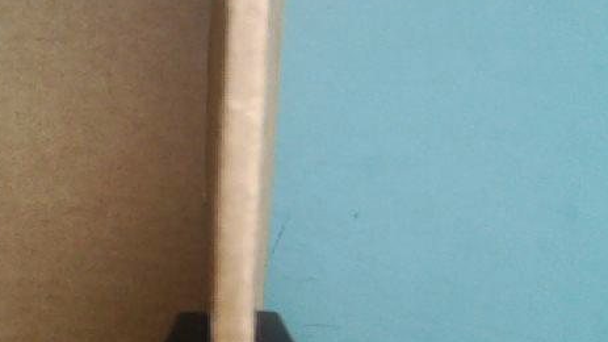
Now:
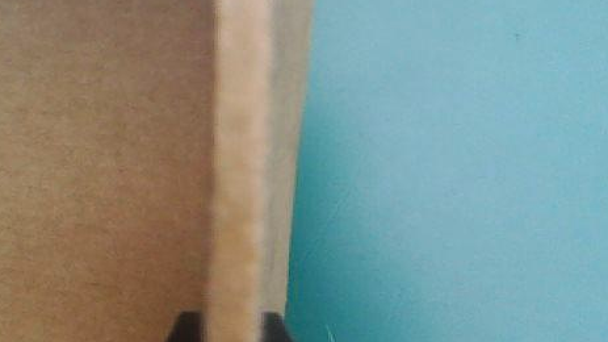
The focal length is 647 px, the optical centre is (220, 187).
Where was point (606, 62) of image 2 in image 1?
out of view
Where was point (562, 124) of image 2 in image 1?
out of view
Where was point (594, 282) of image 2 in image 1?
[431, 80]
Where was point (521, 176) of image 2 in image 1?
out of view
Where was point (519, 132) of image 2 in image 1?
out of view
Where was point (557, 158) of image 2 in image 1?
out of view
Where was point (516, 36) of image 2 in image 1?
out of view
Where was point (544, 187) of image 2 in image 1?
out of view
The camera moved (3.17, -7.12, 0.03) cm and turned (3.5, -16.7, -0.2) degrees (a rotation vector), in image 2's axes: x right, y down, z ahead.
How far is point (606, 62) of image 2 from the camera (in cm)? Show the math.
In image 1: out of view, so can't triangulate
Estimated depth ≈ 27.9 cm
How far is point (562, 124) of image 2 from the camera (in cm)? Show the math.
In image 1: out of view, so can't triangulate
Estimated depth ≈ 28.0 cm
